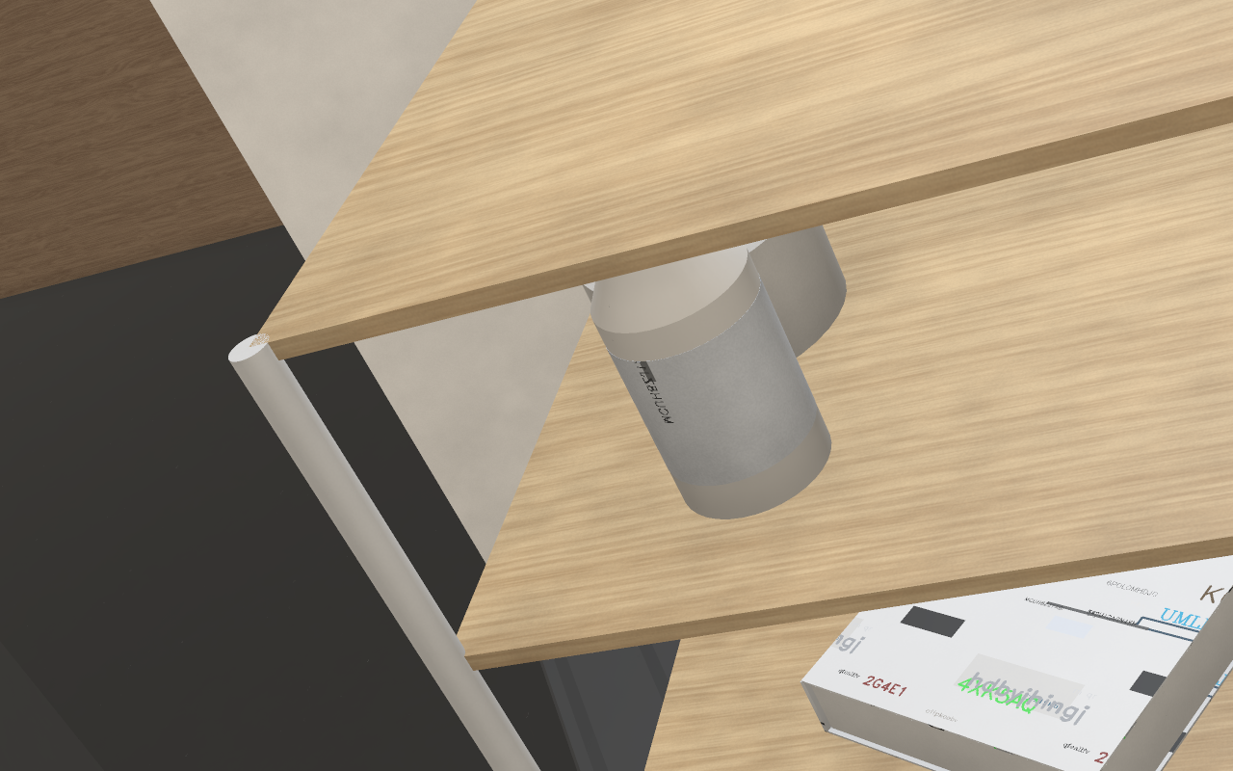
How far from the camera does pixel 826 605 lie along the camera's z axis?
0.543 m

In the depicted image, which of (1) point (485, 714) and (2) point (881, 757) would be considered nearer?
(1) point (485, 714)

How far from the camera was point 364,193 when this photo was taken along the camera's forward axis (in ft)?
1.954

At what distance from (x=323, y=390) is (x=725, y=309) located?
277.9 cm

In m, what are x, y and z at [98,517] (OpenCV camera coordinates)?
(-0.942, 0.239, 3.239)

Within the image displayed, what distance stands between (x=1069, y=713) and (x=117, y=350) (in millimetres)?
3478

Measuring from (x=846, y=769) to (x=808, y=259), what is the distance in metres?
0.192

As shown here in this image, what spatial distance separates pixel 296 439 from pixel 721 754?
0.249 meters

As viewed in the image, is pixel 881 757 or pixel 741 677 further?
pixel 741 677

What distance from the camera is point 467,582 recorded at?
2.574 meters

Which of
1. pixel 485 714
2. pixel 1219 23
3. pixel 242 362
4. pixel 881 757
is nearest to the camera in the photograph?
pixel 1219 23

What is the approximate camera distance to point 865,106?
491 millimetres

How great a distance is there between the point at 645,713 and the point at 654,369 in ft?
1.434

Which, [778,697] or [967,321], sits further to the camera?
[778,697]

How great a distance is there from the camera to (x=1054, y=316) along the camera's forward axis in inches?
24.08

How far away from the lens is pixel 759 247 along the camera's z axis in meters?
0.637

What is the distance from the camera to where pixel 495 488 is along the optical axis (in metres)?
1.100

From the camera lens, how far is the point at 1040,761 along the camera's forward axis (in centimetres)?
59.5

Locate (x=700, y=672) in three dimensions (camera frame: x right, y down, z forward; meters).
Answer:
(0.035, 0.120, 0.749)

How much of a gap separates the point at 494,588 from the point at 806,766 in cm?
15.0

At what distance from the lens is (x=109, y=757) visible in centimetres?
259.4

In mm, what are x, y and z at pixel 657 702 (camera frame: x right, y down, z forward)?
(22, 171, 965)

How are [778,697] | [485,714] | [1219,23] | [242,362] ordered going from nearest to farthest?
[1219,23] < [242,362] < [485,714] < [778,697]
